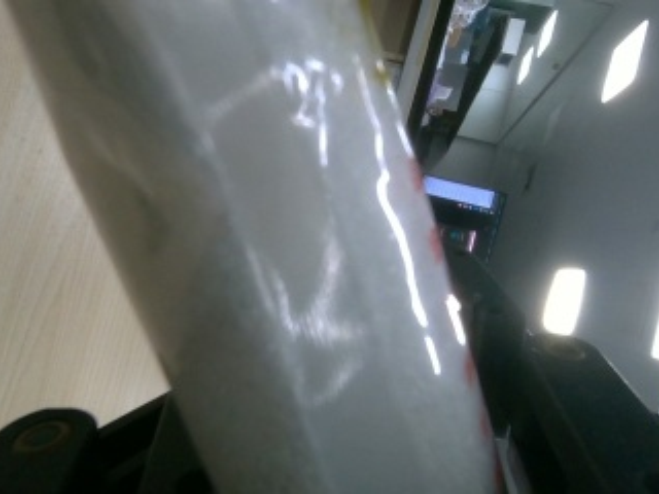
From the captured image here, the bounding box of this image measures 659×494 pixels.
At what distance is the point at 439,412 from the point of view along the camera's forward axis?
64mm

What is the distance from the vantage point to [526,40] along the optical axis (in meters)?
3.380

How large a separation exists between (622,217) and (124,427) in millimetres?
2967

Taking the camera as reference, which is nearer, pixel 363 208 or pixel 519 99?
pixel 363 208

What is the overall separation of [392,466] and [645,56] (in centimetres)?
334.1

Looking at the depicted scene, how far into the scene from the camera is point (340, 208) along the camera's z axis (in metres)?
0.063

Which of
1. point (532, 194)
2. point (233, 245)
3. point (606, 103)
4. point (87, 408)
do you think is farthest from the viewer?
point (532, 194)

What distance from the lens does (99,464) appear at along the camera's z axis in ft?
0.211

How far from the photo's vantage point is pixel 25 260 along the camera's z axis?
0.751 ft

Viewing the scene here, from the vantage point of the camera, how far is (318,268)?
0.062 meters

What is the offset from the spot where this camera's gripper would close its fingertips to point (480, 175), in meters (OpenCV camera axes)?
(1.201, -0.575, 3.483)

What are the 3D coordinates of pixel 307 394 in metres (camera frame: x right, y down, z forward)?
(-0.003, 0.020, 0.060)

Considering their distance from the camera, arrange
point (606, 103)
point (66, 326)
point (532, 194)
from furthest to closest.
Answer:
point (532, 194), point (606, 103), point (66, 326)

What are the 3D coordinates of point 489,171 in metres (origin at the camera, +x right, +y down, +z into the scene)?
(1.275, -0.602, 3.597)

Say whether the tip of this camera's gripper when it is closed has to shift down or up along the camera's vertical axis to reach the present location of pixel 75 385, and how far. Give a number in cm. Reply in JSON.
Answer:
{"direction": "down", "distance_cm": 8.8}

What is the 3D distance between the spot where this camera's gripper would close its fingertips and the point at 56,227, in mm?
206

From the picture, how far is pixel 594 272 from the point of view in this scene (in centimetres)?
264.0

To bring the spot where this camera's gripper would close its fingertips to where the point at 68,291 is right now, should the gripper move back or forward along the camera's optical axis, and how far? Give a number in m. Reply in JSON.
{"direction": "forward", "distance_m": 0.156}

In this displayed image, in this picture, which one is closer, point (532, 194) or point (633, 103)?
point (633, 103)

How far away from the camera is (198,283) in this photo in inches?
2.36

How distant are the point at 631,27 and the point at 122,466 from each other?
11.815 feet

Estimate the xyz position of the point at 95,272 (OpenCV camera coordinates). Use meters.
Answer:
(-0.153, 0.017, 0.289)

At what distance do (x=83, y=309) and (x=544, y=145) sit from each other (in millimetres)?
3630

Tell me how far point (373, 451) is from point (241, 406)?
1.9 centimetres

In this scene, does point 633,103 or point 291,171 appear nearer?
point 291,171

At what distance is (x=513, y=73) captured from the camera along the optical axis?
347.4cm
